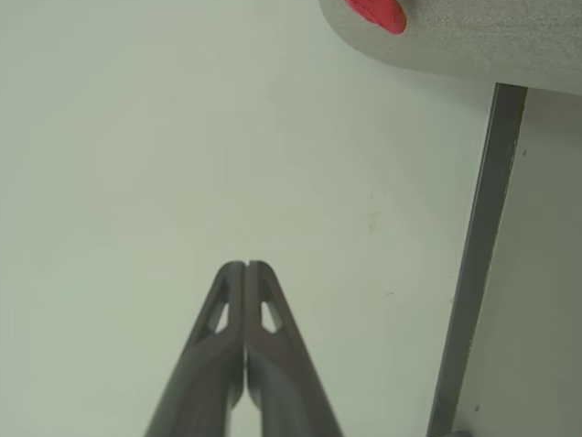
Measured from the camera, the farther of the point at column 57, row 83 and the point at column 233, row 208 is the point at column 233, row 208.
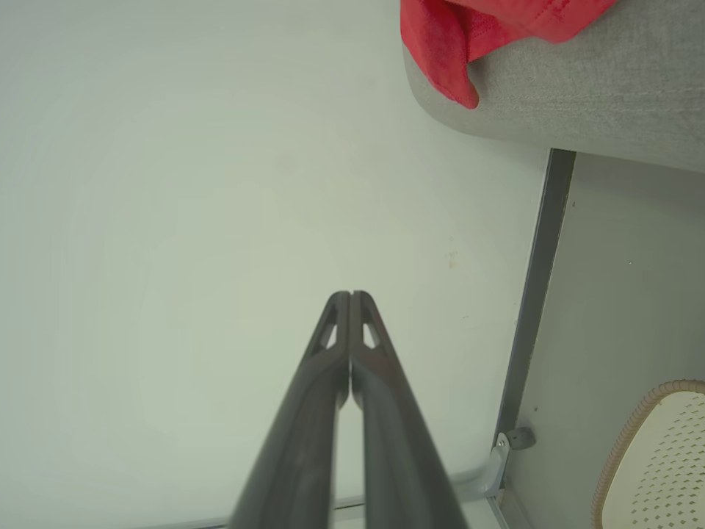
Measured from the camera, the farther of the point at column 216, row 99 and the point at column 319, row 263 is the point at column 319, row 263.
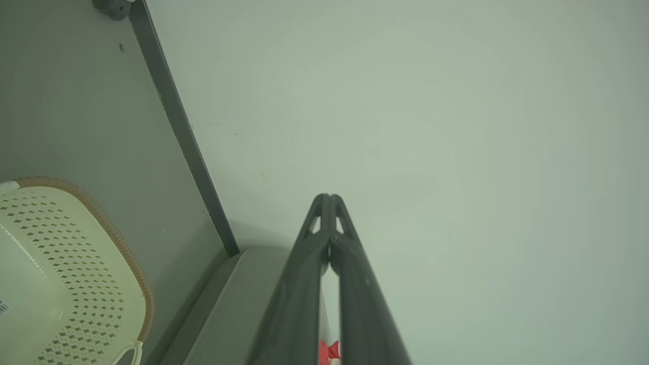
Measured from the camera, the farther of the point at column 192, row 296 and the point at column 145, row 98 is the point at column 192, row 296.
